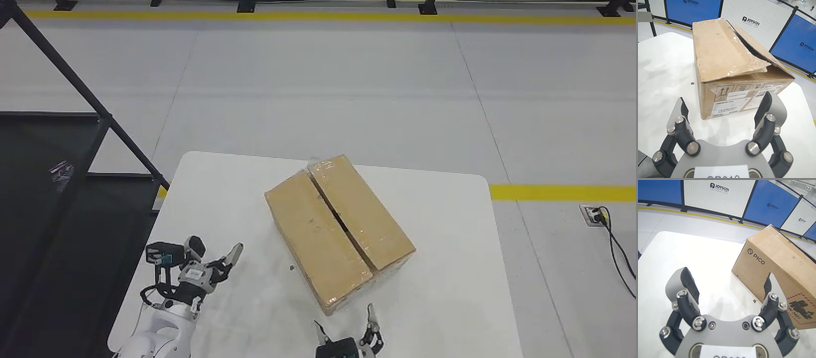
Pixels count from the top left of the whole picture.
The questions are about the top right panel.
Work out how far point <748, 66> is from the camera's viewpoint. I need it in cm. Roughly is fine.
15
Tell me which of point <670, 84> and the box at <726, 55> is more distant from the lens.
point <670, 84>
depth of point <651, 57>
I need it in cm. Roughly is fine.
37
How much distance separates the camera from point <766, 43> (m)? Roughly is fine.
2.11
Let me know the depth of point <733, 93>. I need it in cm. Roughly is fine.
18
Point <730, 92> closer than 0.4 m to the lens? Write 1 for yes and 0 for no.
1
